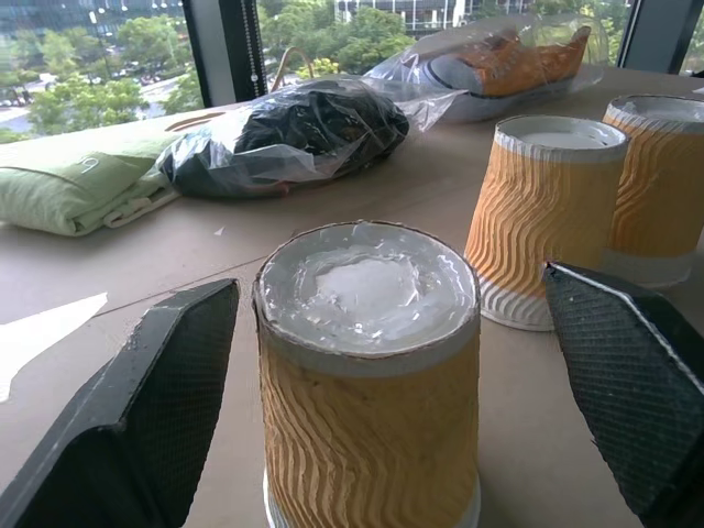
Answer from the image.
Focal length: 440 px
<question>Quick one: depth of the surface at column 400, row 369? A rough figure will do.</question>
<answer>The surface at column 400, row 369 is at a depth of 3in.</answer>
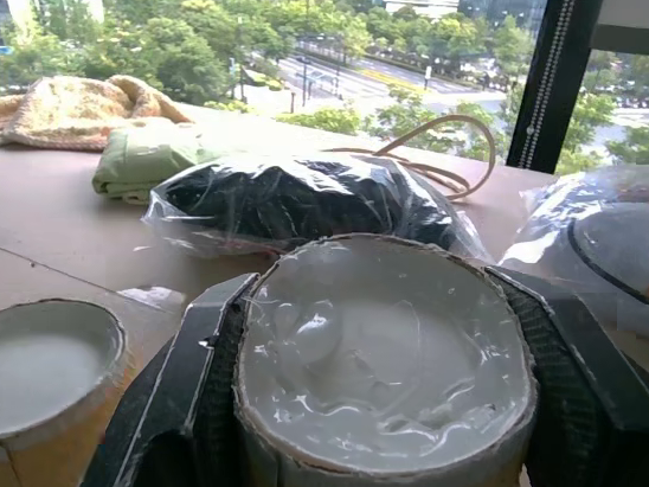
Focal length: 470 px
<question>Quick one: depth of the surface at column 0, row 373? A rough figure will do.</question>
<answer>The surface at column 0, row 373 is at a depth of 5in.</answer>
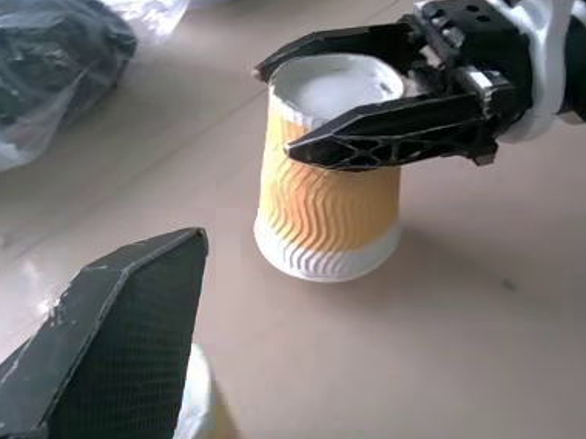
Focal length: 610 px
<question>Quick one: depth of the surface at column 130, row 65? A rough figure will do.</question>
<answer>The surface at column 130, row 65 is at a depth of 18in.</answer>
